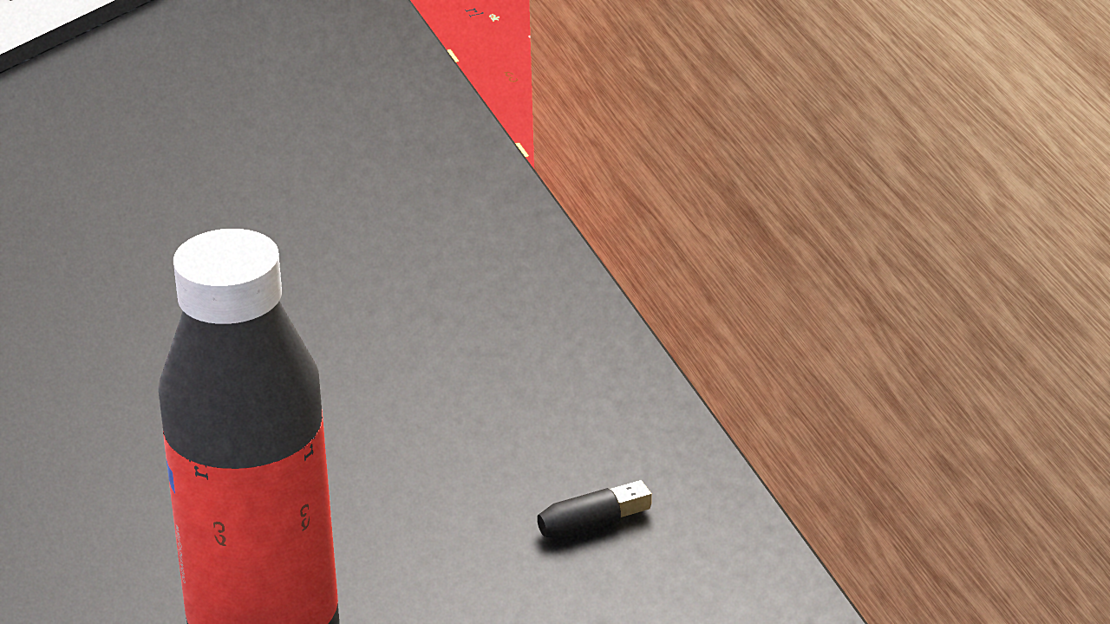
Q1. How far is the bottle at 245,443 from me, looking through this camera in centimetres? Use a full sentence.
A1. Measured from the camera, the bottle at 245,443 is 81.6 cm away.

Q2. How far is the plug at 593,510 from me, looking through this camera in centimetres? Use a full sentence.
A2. Measured from the camera, the plug at 593,510 is 92.4 cm away.

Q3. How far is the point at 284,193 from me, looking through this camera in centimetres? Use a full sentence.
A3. Measured from the camera, the point at 284,193 is 111.0 cm away.

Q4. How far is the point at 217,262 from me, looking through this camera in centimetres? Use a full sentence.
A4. Measured from the camera, the point at 217,262 is 80.6 cm away.

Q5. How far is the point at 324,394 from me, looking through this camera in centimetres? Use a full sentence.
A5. Measured from the camera, the point at 324,394 is 99.8 cm away.

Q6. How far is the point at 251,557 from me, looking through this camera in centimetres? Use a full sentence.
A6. Measured from the camera, the point at 251,557 is 84.0 cm away.

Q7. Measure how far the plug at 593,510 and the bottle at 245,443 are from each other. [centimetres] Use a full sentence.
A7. In the real scene, the plug at 593,510 and the bottle at 245,443 are separated by 15.1 cm, point to point.

